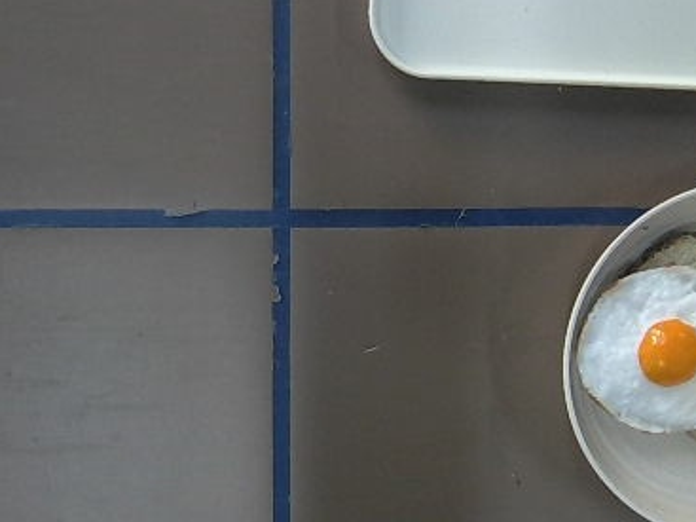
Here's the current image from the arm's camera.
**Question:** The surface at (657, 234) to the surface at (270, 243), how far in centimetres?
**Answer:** 21.2 centimetres

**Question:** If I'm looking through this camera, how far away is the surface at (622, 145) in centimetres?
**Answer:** 50.4 centimetres

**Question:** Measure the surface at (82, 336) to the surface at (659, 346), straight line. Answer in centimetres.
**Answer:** 31.2 centimetres

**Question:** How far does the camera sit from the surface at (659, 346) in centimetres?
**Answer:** 47.2 centimetres

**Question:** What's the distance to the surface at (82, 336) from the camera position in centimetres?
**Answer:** 48.1 centimetres

